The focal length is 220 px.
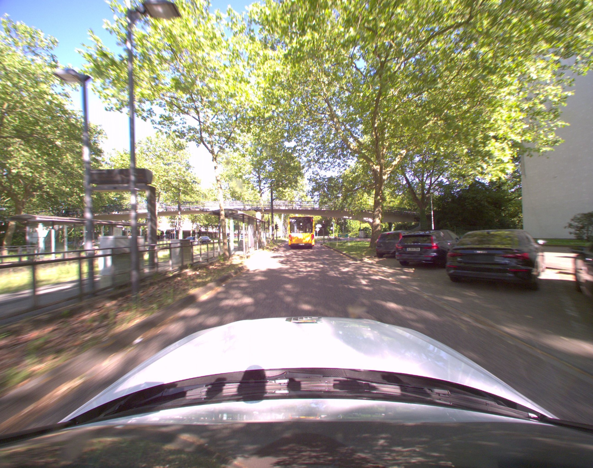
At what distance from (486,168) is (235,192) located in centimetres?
4395

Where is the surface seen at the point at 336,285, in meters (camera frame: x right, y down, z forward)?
(1.03, 1.50, 6.40)

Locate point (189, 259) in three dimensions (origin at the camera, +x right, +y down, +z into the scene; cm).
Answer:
(-405, 96, 809)

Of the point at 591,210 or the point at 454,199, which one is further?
the point at 454,199

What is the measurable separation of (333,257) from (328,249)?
21.6ft

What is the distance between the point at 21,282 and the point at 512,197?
46.0m

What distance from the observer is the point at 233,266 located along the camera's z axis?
30.2 ft

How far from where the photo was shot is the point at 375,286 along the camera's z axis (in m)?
6.24

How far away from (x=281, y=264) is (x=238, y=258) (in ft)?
8.64

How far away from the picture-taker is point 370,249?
589 inches

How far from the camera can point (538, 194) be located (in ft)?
54.6

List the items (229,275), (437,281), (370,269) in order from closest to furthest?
1. (437,281)
2. (229,275)
3. (370,269)

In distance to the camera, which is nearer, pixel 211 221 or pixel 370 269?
pixel 370 269

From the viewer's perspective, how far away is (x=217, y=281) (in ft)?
22.0

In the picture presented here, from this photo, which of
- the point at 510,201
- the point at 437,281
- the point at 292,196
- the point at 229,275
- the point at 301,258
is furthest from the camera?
the point at 292,196

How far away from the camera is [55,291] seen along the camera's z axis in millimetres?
4796

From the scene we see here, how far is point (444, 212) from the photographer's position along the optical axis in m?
34.1

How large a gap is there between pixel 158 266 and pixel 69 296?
2.42 meters

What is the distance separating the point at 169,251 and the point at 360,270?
6.74 m

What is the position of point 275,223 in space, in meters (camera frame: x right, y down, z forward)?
(-3.87, -1.35, 34.43)

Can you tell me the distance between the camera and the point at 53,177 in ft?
63.3

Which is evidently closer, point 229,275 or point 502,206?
point 229,275

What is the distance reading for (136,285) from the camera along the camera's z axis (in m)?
5.42
